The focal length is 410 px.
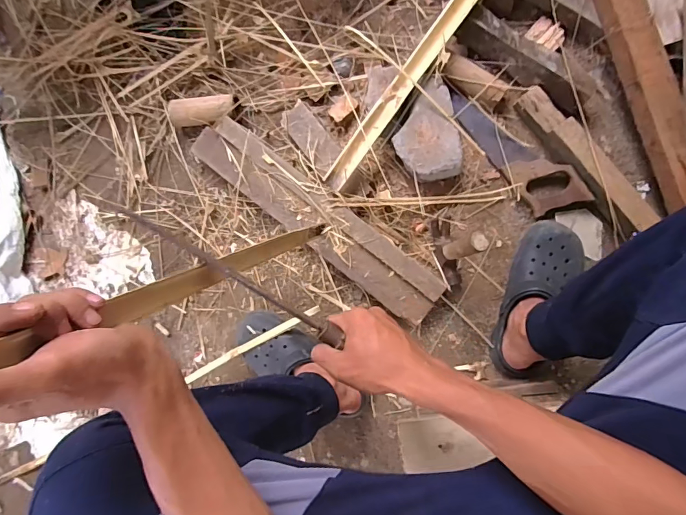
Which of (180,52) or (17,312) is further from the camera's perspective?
(180,52)

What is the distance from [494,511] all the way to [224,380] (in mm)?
619

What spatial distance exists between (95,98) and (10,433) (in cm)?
75.2

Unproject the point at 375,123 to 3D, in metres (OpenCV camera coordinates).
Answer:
(0.058, -0.239, 0.739)

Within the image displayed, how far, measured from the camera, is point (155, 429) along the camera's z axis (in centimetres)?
28.0

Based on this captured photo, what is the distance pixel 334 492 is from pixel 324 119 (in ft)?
2.21

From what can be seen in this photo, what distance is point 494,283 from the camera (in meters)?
0.78

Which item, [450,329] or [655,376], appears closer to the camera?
[655,376]

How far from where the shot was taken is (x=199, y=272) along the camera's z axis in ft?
1.27

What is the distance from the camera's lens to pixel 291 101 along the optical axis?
845 mm

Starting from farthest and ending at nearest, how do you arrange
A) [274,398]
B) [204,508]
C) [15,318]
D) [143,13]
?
[143,13]
[274,398]
[204,508]
[15,318]

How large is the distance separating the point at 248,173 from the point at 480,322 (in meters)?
0.53

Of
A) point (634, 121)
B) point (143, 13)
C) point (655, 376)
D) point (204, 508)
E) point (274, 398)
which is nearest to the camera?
point (204, 508)

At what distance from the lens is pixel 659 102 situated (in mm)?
669

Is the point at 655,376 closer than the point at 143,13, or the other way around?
the point at 655,376

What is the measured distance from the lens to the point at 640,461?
0.31 m

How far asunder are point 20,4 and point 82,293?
101.8cm

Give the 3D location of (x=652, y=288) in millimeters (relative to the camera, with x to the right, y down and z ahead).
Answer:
(300, 30, 401)

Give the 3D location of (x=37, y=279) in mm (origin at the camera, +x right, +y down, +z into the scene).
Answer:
(-665, 49, 901)

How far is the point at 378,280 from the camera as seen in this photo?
0.76 meters

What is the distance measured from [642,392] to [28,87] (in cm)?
121.0

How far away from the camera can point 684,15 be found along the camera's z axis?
26.85 inches

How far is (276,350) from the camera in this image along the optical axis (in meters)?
0.76
